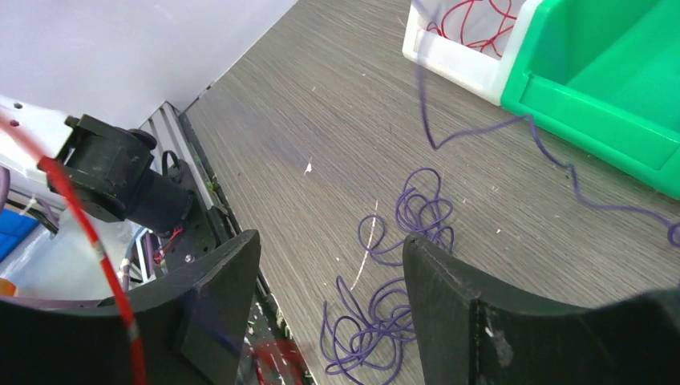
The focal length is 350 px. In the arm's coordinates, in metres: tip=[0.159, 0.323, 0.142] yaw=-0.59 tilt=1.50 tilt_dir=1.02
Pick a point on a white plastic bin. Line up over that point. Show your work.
White plastic bin: pixel (478, 70)
Where the gripper would land: (420, 315)
Error right in the picture ≈ 0.085 m
Error up in the picture ≈ 0.162 m
Picture right, in the arm's axes = (cos(yaw), sin(yaw)) = (cos(-0.59), sin(-0.59)) = (0.831, -0.556)
Picture up, in the arm's axes = (-sin(yaw), cos(yaw)) = (0.556, 0.831)
Move = error right × picture right + error up × picture up = 0.085 × (0.831, -0.556) + 0.162 × (0.556, 0.831) = (0.161, 0.087) m
Goal = tip + move = (0.159, 0.323) + (0.161, 0.087) = (0.320, 0.410) m
Distance to move = √(0.161² + 0.087²) = 0.183 m
Lined up before the move (within 0.02 m)? 0.183 ≥ 0.02, so no
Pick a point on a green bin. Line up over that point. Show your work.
Green bin: pixel (593, 80)
Where the gripper would land: (420, 315)
Error right in the picture ≈ 0.158 m
Error up in the picture ≈ 0.145 m
Picture right, in the arm's axes = (cos(yaw), sin(yaw)) = (cos(-0.59), sin(-0.59)) = (0.831, -0.556)
Picture up, in the arm's axes = (-sin(yaw), cos(yaw)) = (0.556, 0.831)
Move = error right × picture right + error up × picture up = 0.158 × (0.831, -0.556) + 0.145 × (0.556, 0.831) = (0.212, 0.033) m
Goal = tip + move = (0.159, 0.323) + (0.212, 0.033) = (0.371, 0.356) m
Distance to move = √(0.212² + 0.033²) = 0.215 m
Lined up before the move (within 0.02 m)? 0.215 ≥ 0.02, so no
